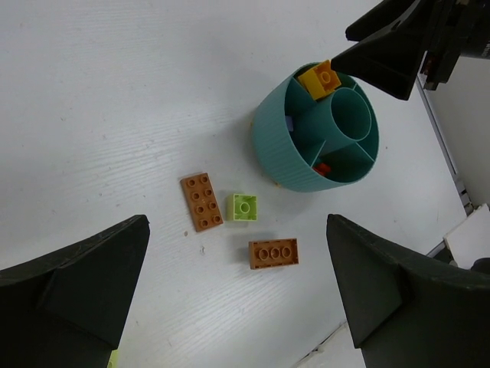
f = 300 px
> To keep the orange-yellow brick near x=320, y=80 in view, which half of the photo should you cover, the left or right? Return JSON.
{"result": "left"}
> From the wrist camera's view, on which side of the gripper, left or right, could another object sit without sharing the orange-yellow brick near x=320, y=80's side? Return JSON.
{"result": "left"}
